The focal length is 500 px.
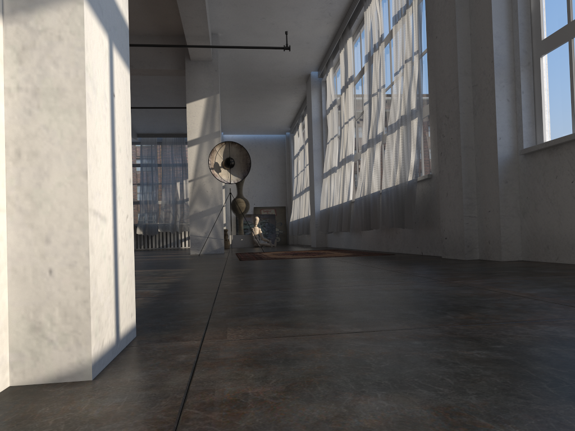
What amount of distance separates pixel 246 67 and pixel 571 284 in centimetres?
971

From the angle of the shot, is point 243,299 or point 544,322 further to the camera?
point 243,299

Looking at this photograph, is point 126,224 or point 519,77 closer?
point 126,224

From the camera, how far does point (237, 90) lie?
488 inches

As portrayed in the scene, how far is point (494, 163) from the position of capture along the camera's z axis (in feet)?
13.0

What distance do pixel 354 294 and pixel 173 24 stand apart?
793cm

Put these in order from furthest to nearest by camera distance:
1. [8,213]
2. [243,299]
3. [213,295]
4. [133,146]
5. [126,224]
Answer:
[133,146] > [213,295] > [243,299] > [126,224] > [8,213]

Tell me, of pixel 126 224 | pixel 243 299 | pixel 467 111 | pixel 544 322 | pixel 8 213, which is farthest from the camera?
pixel 467 111

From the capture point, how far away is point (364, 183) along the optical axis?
723cm

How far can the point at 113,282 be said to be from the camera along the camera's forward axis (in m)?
1.05

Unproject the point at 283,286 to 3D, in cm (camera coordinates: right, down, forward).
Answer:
(-12, 30, 246)

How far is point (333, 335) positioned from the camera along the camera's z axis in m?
1.20

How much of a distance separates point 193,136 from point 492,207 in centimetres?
618

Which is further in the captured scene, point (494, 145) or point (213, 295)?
point (494, 145)

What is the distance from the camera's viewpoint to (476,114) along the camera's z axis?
426cm

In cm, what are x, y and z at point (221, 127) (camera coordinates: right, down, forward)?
(-290, -328, 1651)

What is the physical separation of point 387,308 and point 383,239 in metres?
5.44

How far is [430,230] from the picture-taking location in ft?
17.5

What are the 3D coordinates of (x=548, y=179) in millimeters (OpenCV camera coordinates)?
(1729, -339, 3580)

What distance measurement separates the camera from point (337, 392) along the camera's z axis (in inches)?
30.0

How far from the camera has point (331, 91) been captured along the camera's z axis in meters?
10.0

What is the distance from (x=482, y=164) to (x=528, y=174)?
45 centimetres

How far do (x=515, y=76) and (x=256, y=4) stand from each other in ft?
17.1
